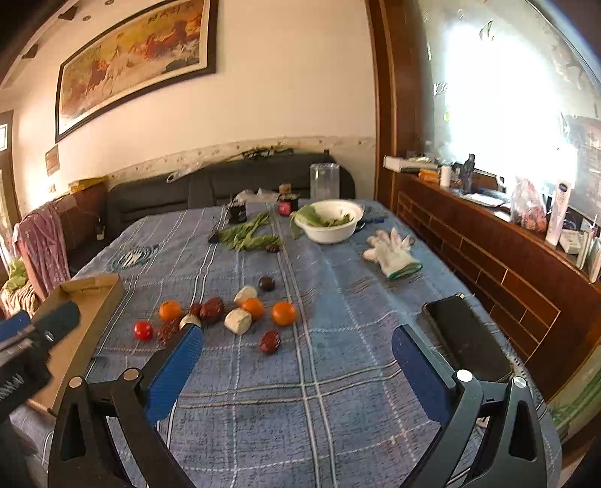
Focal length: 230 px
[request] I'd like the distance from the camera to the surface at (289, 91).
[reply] 132.0 centimetres.
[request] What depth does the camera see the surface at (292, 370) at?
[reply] The depth is 23.1 centimetres.
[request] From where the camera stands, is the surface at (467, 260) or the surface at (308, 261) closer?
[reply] The surface at (308, 261) is closer.
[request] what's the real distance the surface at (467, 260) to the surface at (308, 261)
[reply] I get 52.9 centimetres.
